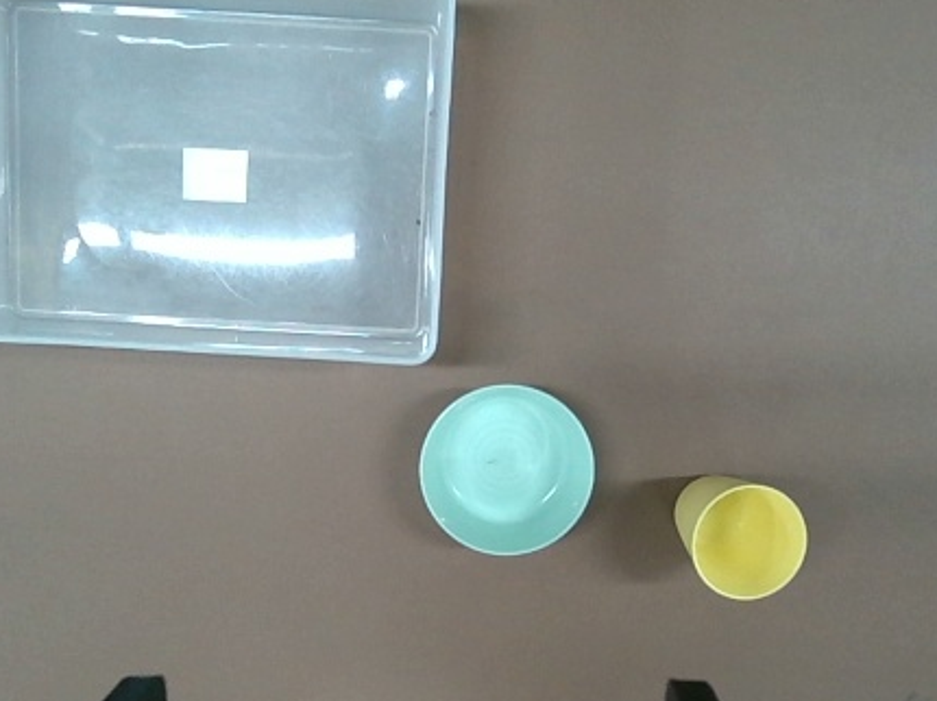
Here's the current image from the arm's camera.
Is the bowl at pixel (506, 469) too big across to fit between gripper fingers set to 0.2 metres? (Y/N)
N

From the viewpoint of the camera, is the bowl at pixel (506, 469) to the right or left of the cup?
left

